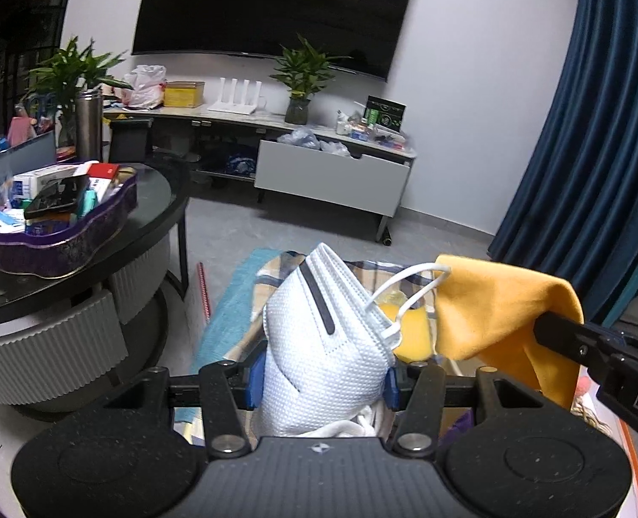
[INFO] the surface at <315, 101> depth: 1.4 m.
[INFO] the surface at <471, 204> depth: 1.6 m.
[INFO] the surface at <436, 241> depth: 1.6 m.
